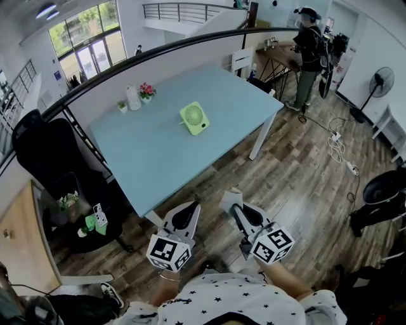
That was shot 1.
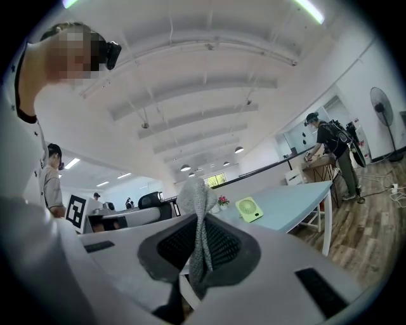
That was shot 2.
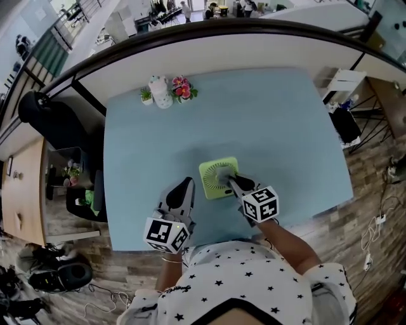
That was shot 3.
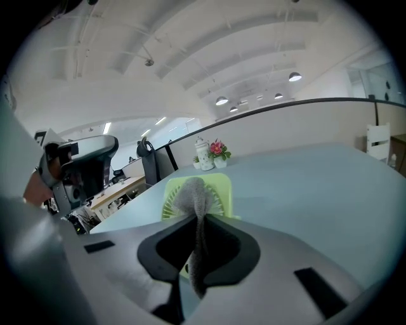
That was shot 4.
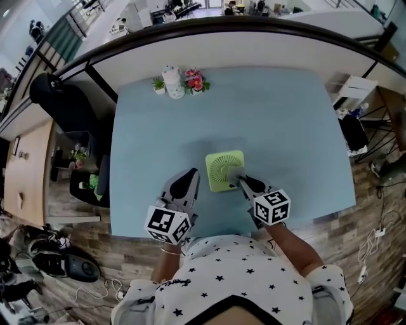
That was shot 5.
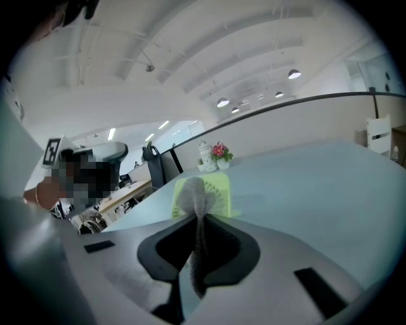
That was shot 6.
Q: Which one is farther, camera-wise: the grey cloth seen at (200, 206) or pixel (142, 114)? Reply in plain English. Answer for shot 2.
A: Between the grey cloth seen at (200, 206) and pixel (142, 114), the greater distance from the camera belongs to pixel (142, 114).
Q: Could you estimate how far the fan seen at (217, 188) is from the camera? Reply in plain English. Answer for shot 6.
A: The camera is separated from the fan seen at (217, 188) by 0.5 ft.
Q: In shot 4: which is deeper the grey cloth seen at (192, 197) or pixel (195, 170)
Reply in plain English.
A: Of the grey cloth seen at (192, 197) and pixel (195, 170), the more distant from the viewpoint is pixel (195, 170).
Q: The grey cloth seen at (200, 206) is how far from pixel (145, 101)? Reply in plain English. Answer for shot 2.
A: The vector from pixel (145, 101) to the grey cloth seen at (200, 206) has a length of 10.0 ft.
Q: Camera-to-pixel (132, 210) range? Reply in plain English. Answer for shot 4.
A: The distance between the lens and pixel (132, 210) is 1.2 ft.
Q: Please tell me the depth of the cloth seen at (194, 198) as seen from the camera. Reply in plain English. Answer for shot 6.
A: The cloth seen at (194, 198) has a depth from the camera of 0.4 ft.
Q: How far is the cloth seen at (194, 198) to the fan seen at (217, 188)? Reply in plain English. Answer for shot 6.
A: The Euclidean distance from the cloth seen at (194, 198) to the fan seen at (217, 188) measures 0.2 ft.
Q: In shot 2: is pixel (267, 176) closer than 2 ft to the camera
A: No
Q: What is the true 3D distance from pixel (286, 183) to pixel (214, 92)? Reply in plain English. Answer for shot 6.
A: The distance separating pixel (286, 183) and pixel (214, 92) is roughly 17.8 ft.
